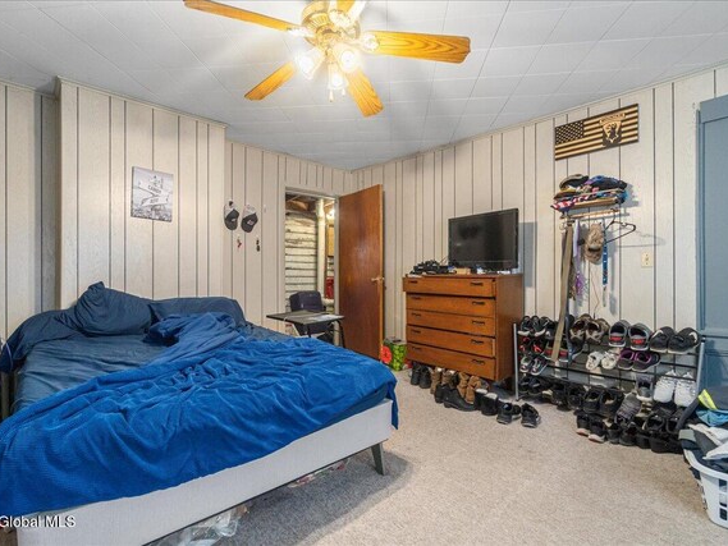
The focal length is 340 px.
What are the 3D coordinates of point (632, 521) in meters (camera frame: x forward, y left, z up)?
(1.58, -1.21, -1.12)

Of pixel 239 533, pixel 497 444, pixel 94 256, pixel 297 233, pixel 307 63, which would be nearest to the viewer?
pixel 239 533

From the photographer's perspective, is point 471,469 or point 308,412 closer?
point 308,412

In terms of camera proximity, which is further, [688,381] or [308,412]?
[688,381]

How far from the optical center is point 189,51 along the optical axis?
2.23 m

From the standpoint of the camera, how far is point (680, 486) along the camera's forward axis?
1847 millimetres

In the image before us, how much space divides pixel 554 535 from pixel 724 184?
8.27ft

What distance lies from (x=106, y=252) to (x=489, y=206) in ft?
11.7

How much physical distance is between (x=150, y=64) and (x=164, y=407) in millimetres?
2419

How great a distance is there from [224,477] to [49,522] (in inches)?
20.0

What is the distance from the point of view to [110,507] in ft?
3.49

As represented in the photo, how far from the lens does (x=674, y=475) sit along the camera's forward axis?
1954 millimetres

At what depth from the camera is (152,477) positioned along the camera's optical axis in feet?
3.60

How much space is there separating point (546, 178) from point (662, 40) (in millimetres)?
1210

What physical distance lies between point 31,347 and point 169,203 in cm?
150

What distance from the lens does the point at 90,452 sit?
102 centimetres

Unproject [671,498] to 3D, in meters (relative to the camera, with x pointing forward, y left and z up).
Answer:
(1.76, -1.52, -1.12)

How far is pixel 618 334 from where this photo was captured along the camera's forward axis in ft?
8.55

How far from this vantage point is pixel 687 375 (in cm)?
246

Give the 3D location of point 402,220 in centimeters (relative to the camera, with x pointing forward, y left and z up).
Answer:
(451, -49, 68)

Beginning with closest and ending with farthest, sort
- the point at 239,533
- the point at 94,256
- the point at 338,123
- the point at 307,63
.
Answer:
the point at 239,533 < the point at 307,63 < the point at 94,256 < the point at 338,123

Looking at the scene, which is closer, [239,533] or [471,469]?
[239,533]

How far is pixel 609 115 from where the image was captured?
288cm
